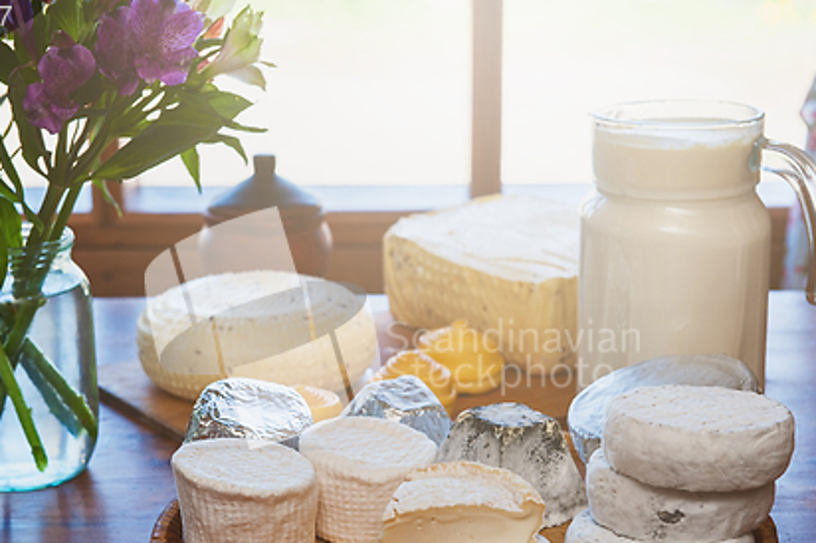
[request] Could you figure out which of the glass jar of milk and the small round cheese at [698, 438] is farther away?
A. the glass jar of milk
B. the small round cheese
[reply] A.
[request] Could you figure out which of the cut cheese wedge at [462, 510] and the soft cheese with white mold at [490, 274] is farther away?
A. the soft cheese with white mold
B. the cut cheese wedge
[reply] A.
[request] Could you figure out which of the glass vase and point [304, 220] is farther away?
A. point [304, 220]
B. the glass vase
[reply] A.
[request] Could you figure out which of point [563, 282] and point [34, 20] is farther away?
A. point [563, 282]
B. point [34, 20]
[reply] A.
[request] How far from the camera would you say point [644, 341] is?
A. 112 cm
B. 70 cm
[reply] A.
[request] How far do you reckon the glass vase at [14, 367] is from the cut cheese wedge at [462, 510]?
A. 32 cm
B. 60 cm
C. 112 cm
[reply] A.
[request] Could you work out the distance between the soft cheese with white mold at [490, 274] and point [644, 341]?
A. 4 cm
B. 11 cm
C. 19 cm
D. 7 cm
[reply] C.
